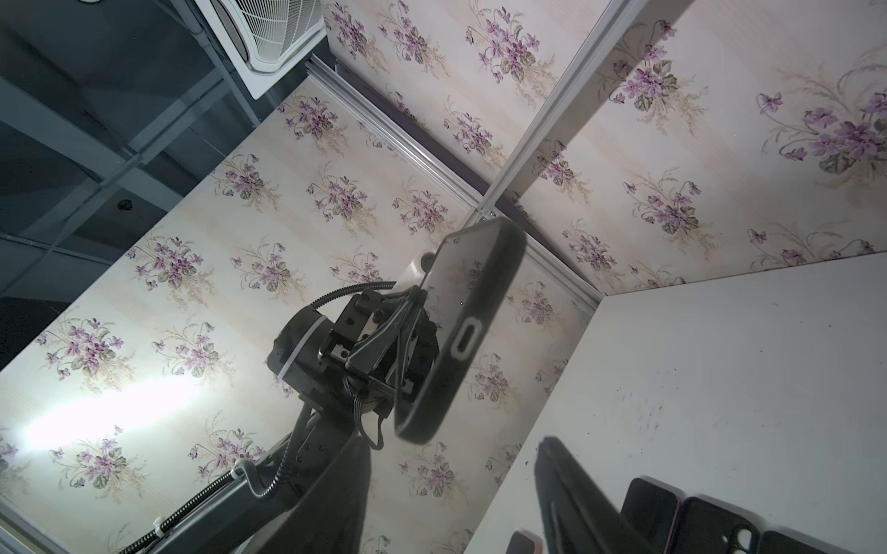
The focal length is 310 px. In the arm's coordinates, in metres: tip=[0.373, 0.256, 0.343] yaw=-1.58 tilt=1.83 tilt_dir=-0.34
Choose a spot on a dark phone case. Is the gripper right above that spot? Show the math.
Dark phone case: pixel (707, 524)
Spot straight below the gripper: below the image
Error right in the image ≈ 0.009 m
Error up in the image ≈ 0.212 m
Image right, in the arm's axes = (cos(yaw), sin(yaw)) = (cos(-1.58), sin(-1.58)) = (-0.009, -1.000)
Image up, in the arm's axes = (-sin(yaw), cos(yaw)) = (1.000, -0.009)
Move = error right × image right + error up × image up = 0.009 × (-0.009, -1.000) + 0.212 × (1.000, -0.009) = (0.212, -0.011) m
Goal = tip + move = (0.373, 0.256) + (0.212, -0.011) = (0.585, 0.245) m
Distance to move = √(0.212² + (-0.011)²) = 0.212 m
Lined up (within 0.02 m)? 0.212 ≥ 0.02, so no
